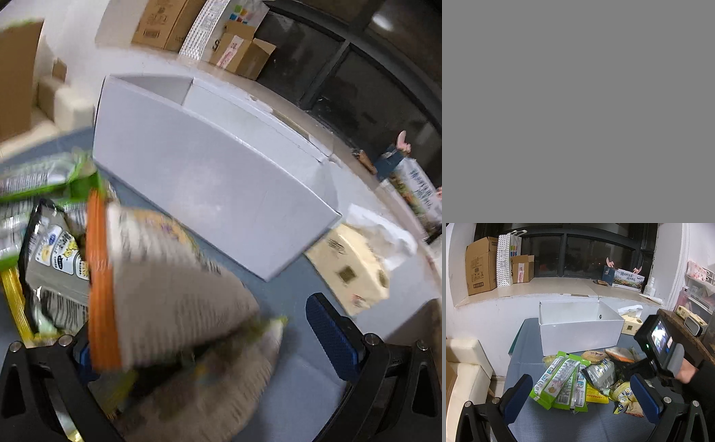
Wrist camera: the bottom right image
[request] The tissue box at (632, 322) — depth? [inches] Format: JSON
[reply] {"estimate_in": 20.1}
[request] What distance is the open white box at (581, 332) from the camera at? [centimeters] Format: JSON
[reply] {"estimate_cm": 36.9}
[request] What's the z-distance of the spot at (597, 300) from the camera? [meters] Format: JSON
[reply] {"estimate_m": 0.555}
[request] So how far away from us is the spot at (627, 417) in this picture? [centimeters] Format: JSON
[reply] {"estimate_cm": 22.8}
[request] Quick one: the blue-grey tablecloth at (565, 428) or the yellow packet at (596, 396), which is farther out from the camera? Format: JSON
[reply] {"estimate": "yellow packet"}
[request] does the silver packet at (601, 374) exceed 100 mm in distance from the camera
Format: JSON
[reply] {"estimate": true}
